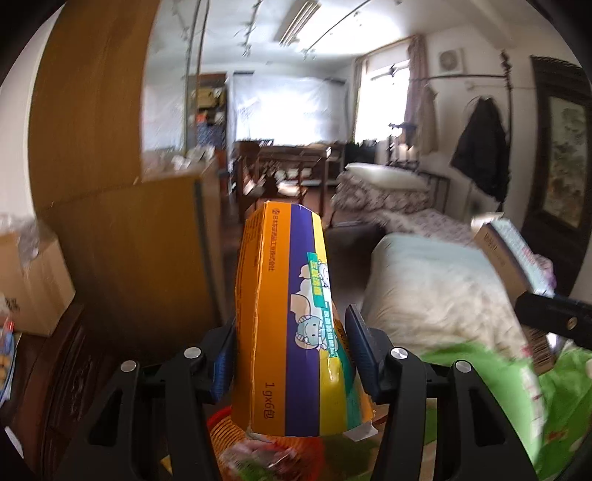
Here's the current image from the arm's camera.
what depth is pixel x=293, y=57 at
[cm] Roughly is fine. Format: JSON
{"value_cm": 265}
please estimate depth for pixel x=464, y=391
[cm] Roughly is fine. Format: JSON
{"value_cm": 5}
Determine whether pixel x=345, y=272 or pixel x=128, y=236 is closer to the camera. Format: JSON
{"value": "pixel x=128, y=236"}
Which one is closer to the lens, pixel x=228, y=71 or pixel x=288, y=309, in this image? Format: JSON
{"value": "pixel x=288, y=309"}
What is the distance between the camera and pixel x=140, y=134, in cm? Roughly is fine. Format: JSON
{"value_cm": 39}
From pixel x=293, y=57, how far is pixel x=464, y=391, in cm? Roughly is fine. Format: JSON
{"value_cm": 409}
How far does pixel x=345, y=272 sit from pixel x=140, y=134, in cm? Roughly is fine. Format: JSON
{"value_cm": 131}
